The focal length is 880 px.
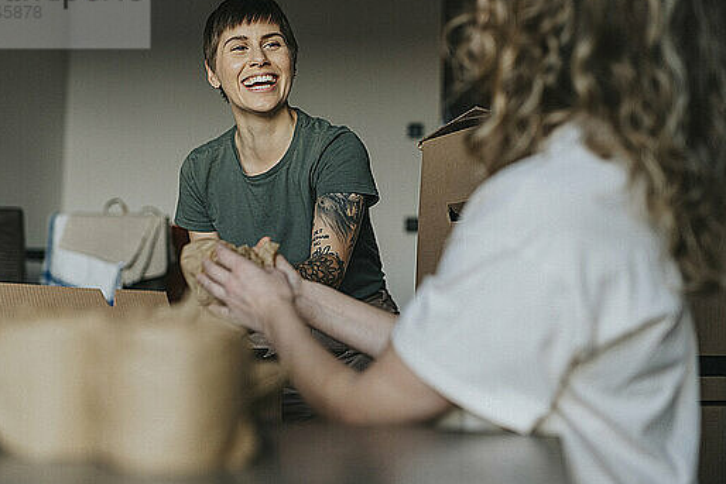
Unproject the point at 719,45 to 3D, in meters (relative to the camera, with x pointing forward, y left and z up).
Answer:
(0.72, -0.29, 0.16)

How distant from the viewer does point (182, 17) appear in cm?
499

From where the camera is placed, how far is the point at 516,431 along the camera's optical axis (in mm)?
639

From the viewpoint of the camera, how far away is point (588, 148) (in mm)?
665

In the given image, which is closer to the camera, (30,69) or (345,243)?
(345,243)

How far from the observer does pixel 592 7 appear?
0.67 metres

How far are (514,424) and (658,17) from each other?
12.8 inches

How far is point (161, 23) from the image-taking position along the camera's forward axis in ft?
16.4

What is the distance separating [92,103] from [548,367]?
4.89 m

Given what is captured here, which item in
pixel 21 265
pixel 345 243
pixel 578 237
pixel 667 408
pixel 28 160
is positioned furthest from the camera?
pixel 28 160

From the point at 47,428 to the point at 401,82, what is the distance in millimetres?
4446

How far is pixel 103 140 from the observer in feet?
16.8

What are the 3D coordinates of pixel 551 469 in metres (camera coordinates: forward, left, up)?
(0.56, -0.12, -0.14)

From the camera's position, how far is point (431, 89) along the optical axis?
15.8 feet

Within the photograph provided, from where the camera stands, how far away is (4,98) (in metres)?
4.45

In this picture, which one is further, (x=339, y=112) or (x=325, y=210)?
(x=339, y=112)

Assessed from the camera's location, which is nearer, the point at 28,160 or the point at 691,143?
the point at 691,143

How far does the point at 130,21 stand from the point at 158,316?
476 cm

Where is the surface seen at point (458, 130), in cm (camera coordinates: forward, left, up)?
(158, -17, 20)

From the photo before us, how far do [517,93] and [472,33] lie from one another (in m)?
0.08

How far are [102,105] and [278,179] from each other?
11.9 ft

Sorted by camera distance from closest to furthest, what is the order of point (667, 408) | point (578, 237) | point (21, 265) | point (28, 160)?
1. point (578, 237)
2. point (667, 408)
3. point (21, 265)
4. point (28, 160)

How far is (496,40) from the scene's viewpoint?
730mm
